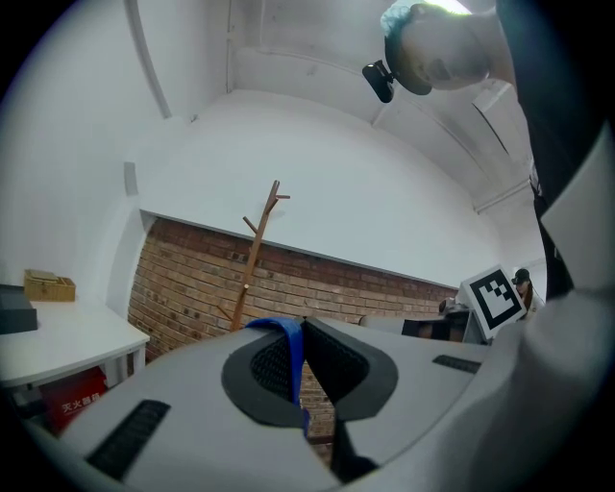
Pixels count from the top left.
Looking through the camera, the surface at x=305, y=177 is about 920 millimeters away.
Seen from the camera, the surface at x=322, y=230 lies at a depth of 836 millimeters.
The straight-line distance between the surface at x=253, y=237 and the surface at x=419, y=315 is 1424 millimeters.
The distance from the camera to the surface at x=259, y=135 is 958 millimeters.
